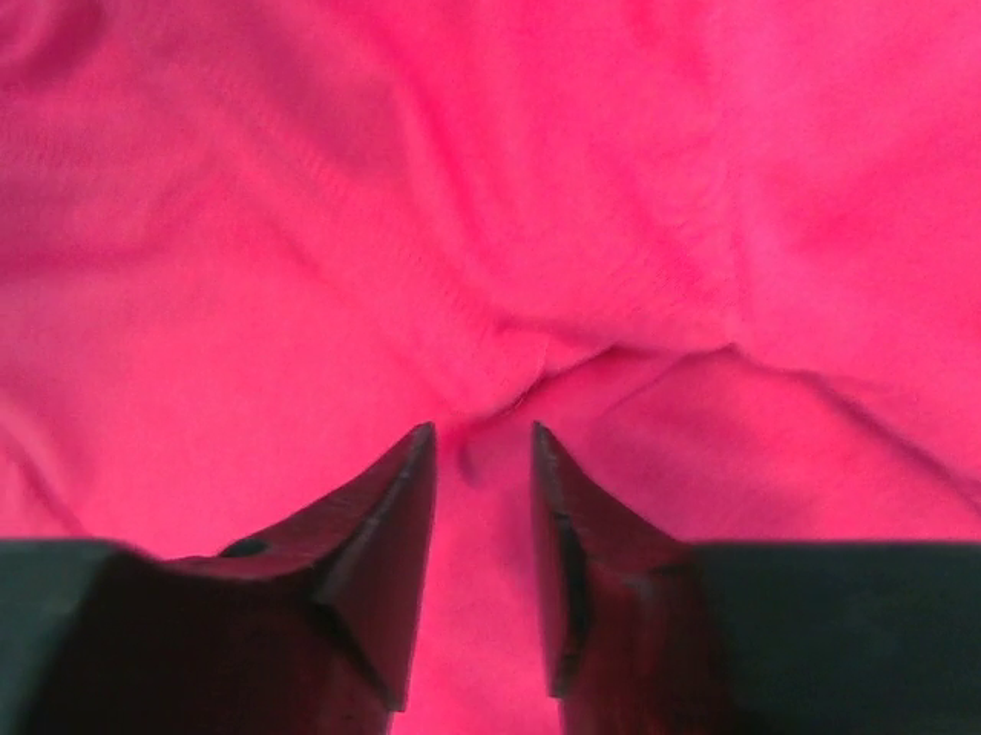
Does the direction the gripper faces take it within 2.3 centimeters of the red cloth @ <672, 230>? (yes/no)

no

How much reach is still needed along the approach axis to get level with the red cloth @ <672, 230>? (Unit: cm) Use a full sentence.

The along-axis distance from the fingertips to the red cloth @ <672, 230> works out to 3.8 centimeters.

